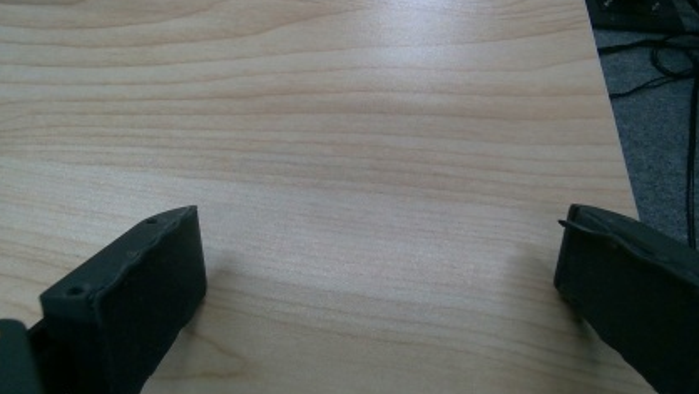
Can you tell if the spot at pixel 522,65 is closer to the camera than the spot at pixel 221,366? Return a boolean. false
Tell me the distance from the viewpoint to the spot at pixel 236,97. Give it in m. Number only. 0.124
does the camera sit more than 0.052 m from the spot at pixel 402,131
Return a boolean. true
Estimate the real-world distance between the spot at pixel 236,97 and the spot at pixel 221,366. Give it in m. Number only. 0.084
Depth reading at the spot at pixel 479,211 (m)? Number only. 0.106
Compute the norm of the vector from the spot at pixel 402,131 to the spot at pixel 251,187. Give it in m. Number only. 0.051
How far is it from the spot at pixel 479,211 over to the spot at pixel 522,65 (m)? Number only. 0.063
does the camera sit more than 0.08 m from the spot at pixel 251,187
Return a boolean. true
